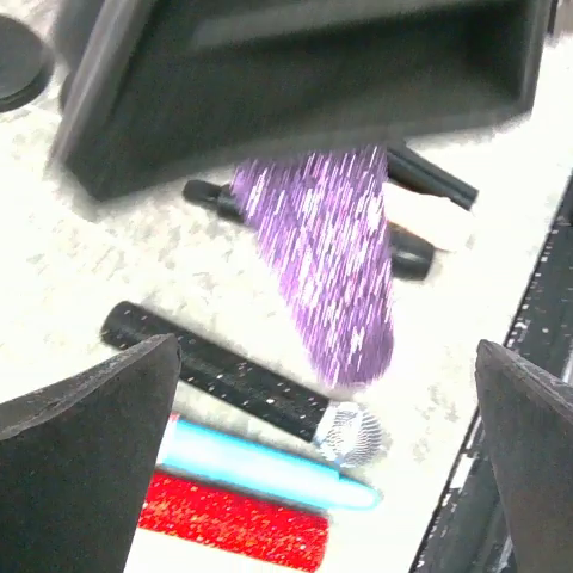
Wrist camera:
(1) Compute the distance from the fingertips to the black glitter microphone near (332, 424). No need to be exact.
Solution: 0.26m
(2) How far must the fingertips go to be at the red glitter microphone near (195, 512)? No need to be exact.
Solution: 0.28m
